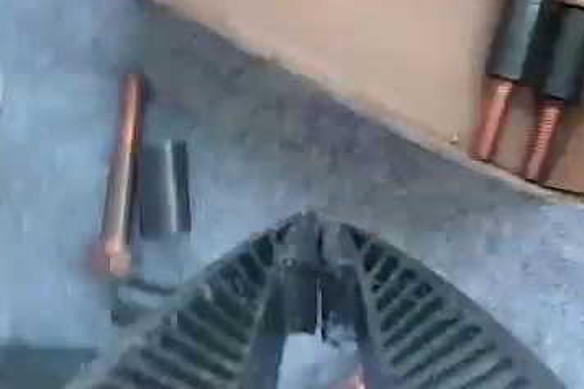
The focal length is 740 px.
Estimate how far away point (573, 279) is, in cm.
27.7
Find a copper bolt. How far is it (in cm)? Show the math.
Pixel: (109, 255)
Edges: (109, 277), (126, 74)
Size in pixels = √((126 − 109)² + (277 − 74)²) = 204 px
Physical size ≈ 7.7 cm
Depth = focal length × physical size / size in pixels = 740 × 7.7 / 204 = 27.9 cm
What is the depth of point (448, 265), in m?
0.28
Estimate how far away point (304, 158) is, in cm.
28.8
